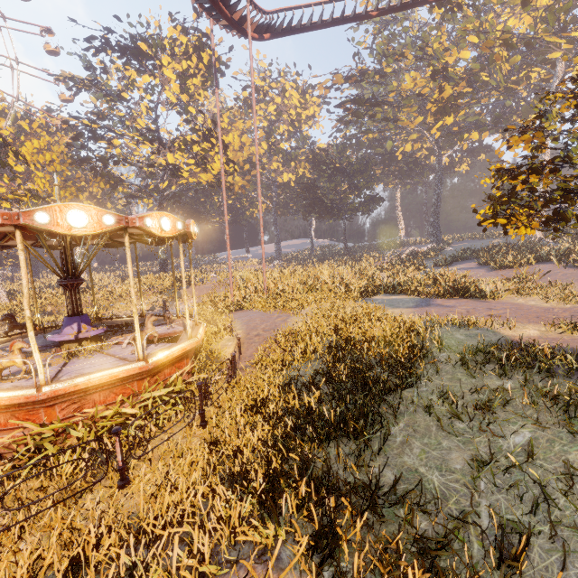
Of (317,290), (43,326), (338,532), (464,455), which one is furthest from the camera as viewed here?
(317,290)

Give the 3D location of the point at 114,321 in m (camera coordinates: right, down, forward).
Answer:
(-7.70, 1.41, 12.73)

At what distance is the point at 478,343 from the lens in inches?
287

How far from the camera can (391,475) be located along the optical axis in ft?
14.3

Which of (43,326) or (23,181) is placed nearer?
(43,326)

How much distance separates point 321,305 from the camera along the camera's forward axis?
12938 millimetres

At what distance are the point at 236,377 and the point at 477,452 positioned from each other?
6.31m

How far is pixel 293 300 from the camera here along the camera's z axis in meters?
16.0

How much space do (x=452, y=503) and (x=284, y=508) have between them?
7.57ft

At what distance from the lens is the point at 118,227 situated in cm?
660

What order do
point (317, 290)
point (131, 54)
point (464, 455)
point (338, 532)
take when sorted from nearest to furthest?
point (338, 532) < point (464, 455) < point (317, 290) < point (131, 54)

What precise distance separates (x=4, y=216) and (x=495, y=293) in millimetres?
16848

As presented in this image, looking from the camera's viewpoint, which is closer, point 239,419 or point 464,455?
point 464,455

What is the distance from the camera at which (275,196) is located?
60.2 metres

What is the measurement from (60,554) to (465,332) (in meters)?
9.95

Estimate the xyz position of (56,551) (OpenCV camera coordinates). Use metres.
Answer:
(-3.54, 4.00, 4.40)

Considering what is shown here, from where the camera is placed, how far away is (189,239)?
962 cm

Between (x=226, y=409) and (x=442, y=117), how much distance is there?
35297 millimetres

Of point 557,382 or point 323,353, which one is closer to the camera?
point 557,382

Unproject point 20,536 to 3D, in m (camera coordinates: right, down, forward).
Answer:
(-4.34, 4.00, 4.67)

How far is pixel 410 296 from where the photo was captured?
1531 centimetres

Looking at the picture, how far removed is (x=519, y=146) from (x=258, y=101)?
66.5m

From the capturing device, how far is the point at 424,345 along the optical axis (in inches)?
314
